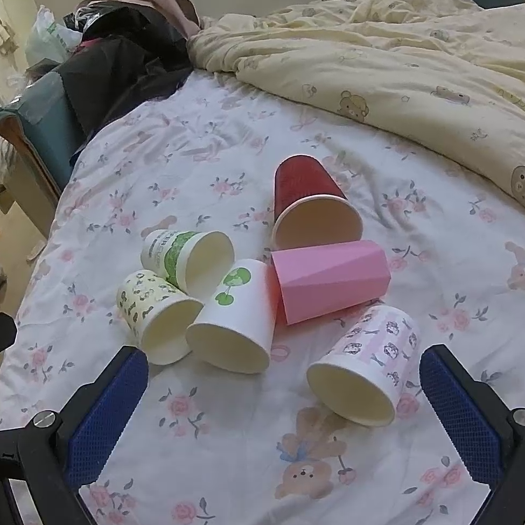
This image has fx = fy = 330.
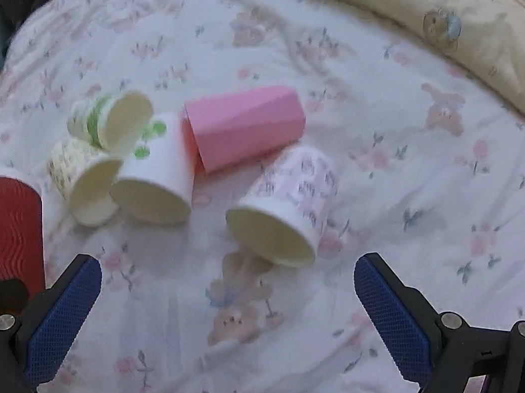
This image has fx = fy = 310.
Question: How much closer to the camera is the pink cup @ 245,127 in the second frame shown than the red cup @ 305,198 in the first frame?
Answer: 4.3cm

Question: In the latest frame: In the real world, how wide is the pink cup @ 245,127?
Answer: 5.9cm

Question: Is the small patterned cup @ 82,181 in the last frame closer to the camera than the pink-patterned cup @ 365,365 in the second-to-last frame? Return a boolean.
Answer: False

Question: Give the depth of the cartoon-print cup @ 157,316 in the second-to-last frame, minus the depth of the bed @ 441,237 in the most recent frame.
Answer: 5.5cm

